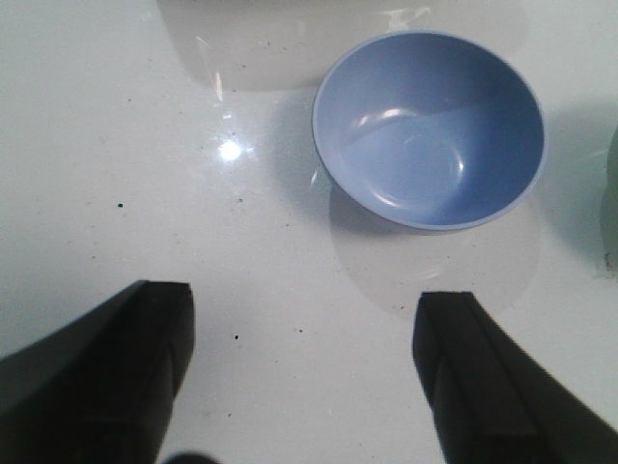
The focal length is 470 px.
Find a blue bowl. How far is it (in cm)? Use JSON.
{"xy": [430, 130], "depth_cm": 32.9}
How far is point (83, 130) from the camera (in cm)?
33.2
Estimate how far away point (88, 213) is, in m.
0.308
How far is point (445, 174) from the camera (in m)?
0.317
